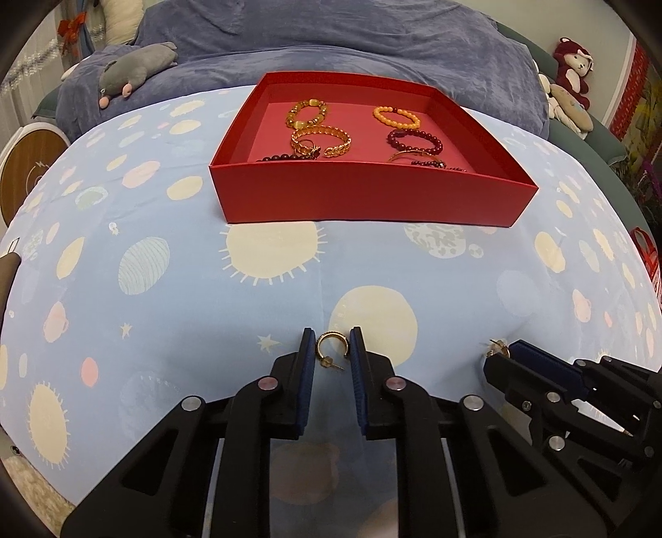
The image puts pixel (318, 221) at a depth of 173 mm.
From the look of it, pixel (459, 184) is 148 mm from the camera.
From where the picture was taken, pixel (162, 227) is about 162 mm away.
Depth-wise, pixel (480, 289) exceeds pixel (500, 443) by 105 mm.
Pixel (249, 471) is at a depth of 39 mm.
